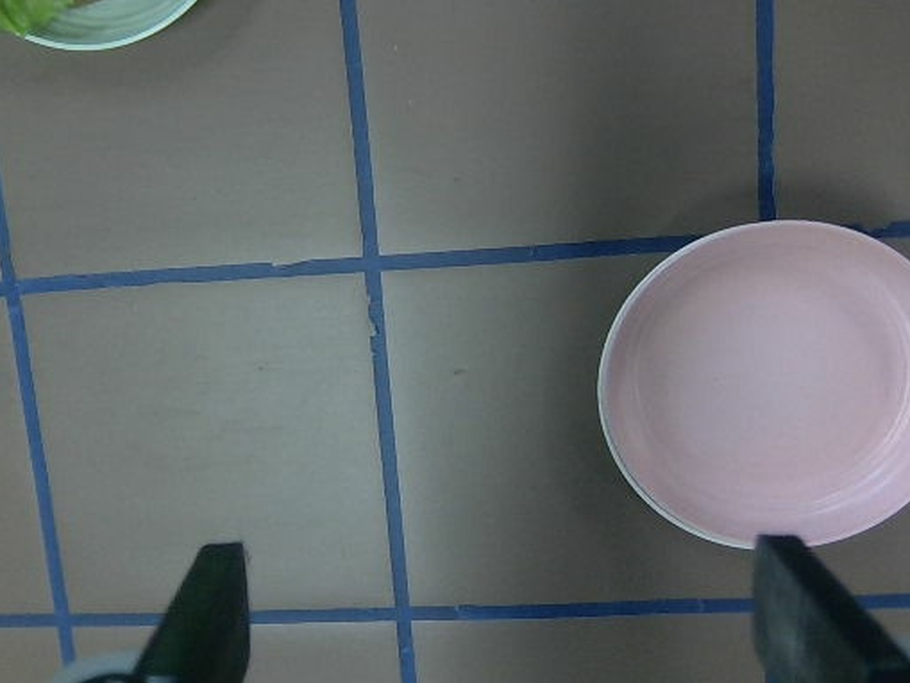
Distance from the fingertips to the pale pink plate at (x=773, y=360): 15.7 inches.
